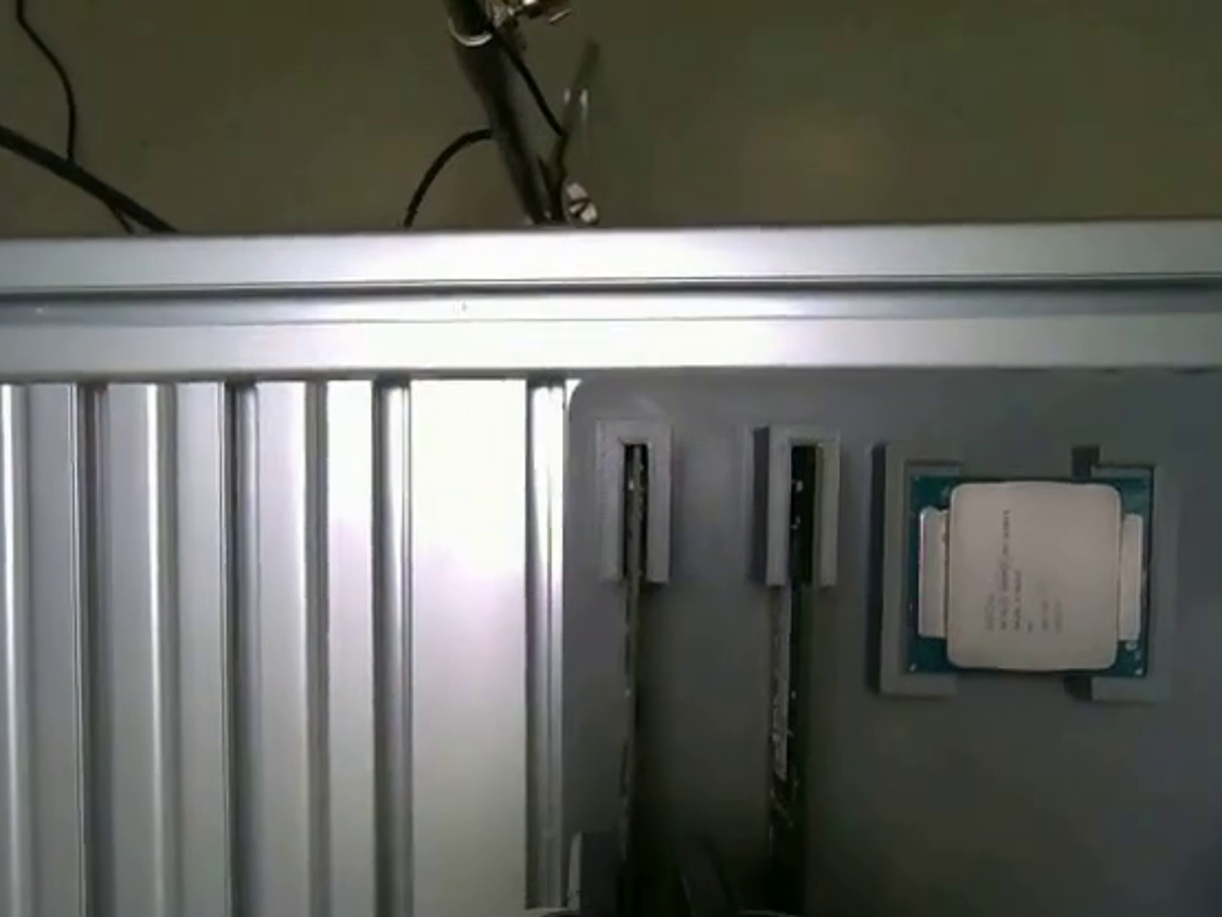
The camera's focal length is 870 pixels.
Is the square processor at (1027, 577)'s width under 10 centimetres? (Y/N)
Y
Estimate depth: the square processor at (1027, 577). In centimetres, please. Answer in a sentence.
The range from the camera to the square processor at (1027, 577) is 19.0 centimetres.
